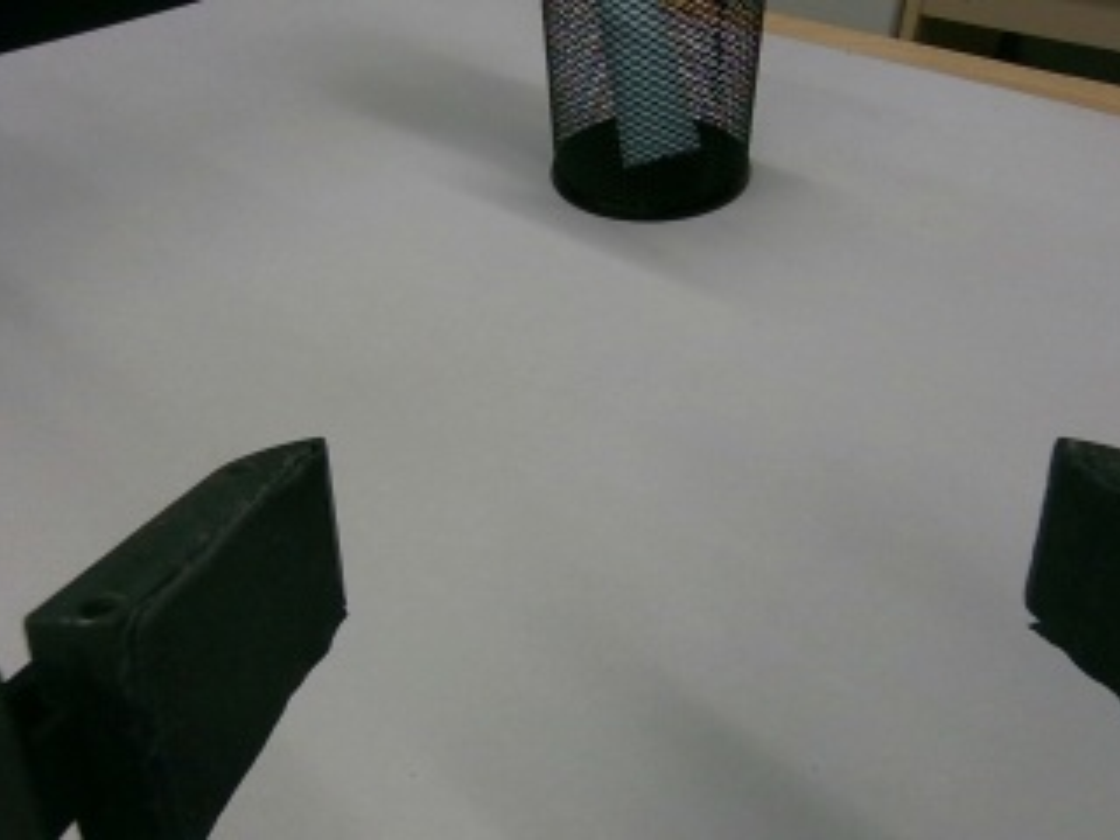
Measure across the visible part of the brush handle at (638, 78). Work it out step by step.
Physical span ≈ 2.4 cm
Edge pixels: (612, 85), (680, 68)
Span in the image = √((680 − 612)² + (85 − 68)²) = 70 px
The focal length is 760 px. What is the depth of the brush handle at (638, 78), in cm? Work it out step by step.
Depth = focal length × physical span ÷ span in the image = 760 × 2.4 ÷ 70 = 26.1 cm
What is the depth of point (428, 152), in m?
0.342
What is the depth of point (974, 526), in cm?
18.6
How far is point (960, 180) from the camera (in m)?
0.309
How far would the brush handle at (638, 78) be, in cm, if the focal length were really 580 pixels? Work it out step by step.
Depth = focal length × physical span ÷ span in the image = 580 × 2.4 ÷ 70 = 19.9 cm
